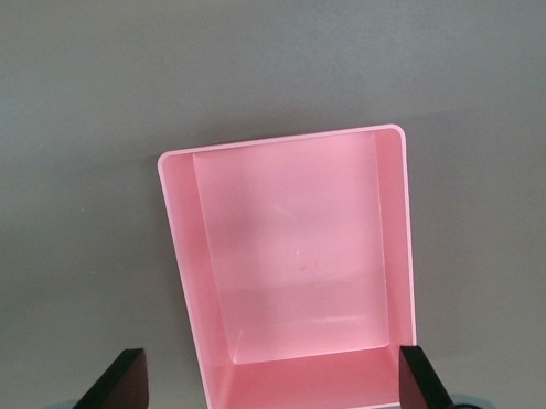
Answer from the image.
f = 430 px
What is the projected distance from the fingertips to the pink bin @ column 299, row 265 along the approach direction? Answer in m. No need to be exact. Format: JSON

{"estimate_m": 0.38}

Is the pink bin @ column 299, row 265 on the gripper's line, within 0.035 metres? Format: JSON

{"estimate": false}

